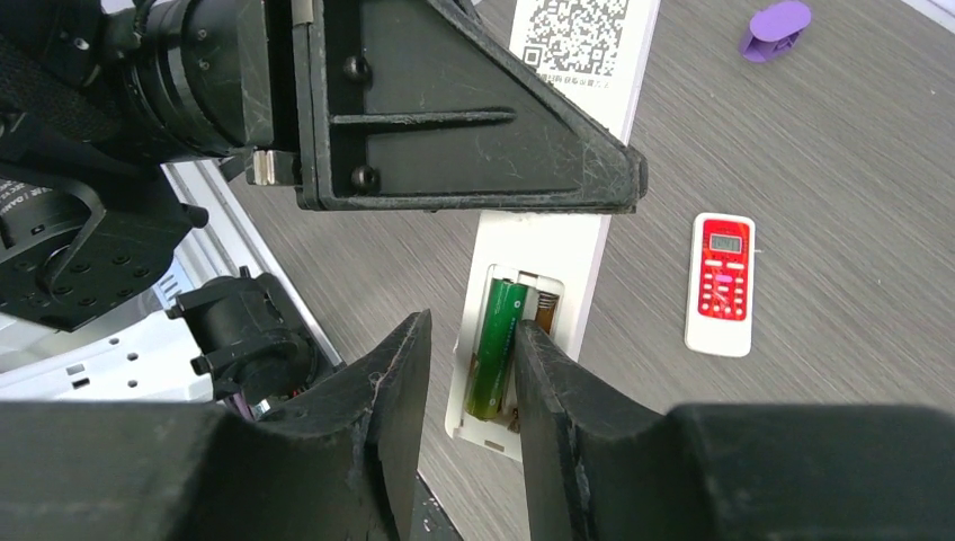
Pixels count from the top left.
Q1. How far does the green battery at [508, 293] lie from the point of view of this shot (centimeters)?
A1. 14.2

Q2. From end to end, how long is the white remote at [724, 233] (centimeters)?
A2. 13.4

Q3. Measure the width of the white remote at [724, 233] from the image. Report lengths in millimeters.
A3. 55

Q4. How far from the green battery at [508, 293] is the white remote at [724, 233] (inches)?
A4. 15.2

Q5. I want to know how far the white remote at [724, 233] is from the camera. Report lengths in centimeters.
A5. 45.5

